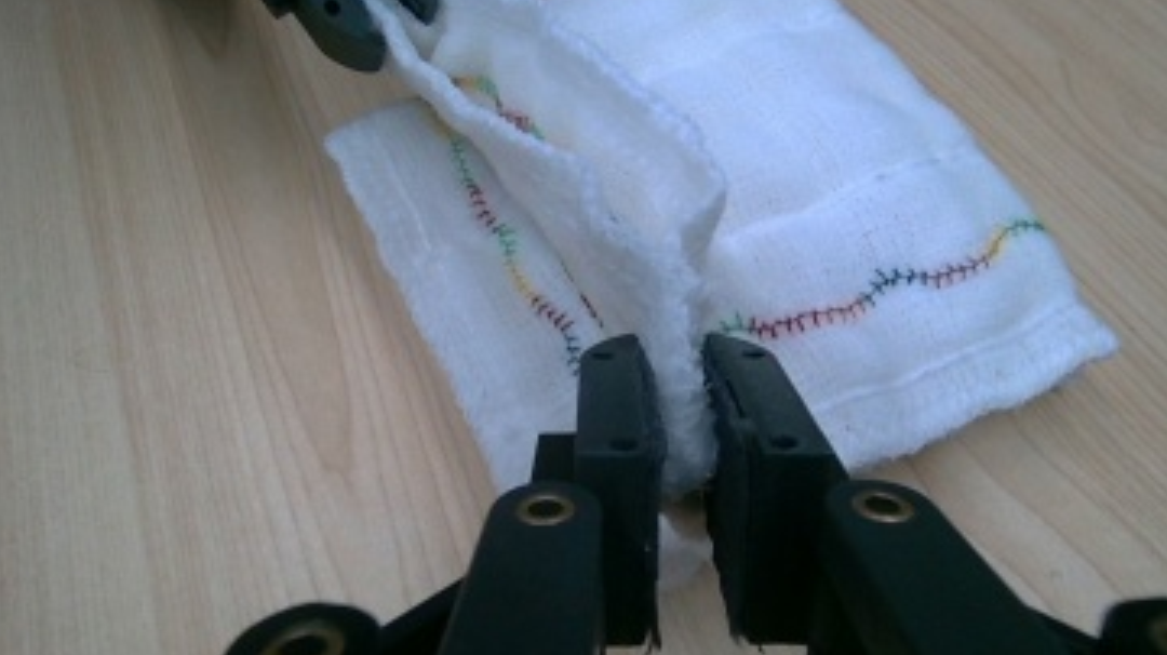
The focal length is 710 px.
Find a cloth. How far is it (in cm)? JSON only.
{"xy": [675, 166], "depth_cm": 10.9}
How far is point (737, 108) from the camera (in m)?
0.15
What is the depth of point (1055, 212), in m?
0.18
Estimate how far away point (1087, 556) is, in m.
0.14
